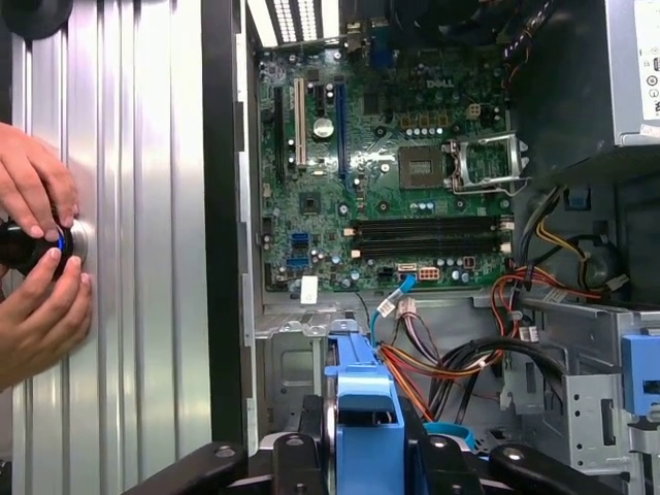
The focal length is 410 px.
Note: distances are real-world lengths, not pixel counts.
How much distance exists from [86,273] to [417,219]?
345mm

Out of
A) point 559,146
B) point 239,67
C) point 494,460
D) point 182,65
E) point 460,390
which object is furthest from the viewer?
point 182,65

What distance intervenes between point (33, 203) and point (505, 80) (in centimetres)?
46.8

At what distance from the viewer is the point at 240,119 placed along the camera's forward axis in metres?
0.253

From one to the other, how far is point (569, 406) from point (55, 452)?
18.83 inches

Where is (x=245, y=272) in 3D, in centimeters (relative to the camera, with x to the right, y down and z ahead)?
(-5.2, 1.2, 25.0)

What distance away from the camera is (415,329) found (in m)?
0.394

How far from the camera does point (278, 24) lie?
1.201ft

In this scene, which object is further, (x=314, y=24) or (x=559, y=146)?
(x=314, y=24)

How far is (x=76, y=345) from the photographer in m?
0.411

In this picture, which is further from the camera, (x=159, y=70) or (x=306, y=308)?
(x=159, y=70)

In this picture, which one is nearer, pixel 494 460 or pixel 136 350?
pixel 494 460

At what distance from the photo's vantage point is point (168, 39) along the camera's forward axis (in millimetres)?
433

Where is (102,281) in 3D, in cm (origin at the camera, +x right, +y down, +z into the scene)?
(-23.9, 3.0, 42.5)

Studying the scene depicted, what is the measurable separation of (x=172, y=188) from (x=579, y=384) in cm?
39.4

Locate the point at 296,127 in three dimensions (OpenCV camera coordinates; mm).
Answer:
(-33, -123, 399)

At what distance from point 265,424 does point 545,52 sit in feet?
1.343

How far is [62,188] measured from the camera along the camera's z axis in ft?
1.318

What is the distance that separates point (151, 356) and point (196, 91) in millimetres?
282

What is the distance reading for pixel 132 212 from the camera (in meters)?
0.426

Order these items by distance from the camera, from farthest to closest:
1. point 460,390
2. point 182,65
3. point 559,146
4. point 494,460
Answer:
point 182,65 > point 460,390 > point 559,146 > point 494,460

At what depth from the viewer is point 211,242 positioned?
0.246m

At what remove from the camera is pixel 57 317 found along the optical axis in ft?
1.249
